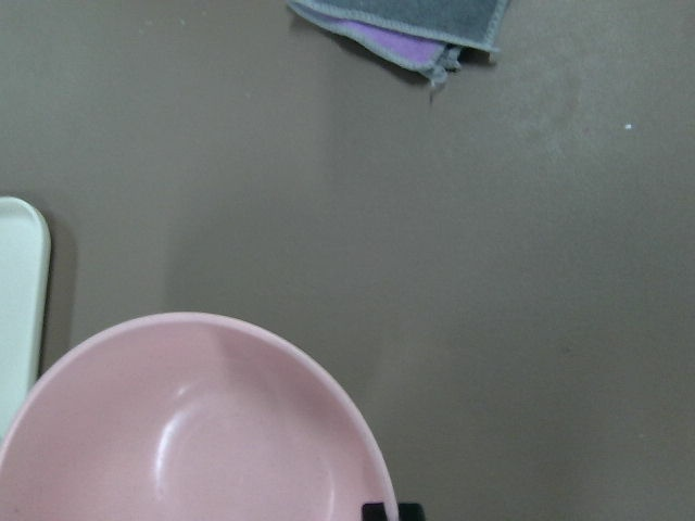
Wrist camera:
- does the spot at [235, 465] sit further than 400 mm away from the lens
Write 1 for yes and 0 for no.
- 0
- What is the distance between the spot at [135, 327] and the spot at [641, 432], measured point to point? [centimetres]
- Approximately 23.8 cm
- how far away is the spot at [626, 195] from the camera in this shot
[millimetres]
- Approximately 263 mm
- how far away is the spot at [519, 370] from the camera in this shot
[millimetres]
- Approximately 264 mm
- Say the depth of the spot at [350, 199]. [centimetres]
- Approximately 30.1 cm
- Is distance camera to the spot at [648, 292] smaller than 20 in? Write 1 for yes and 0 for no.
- 1
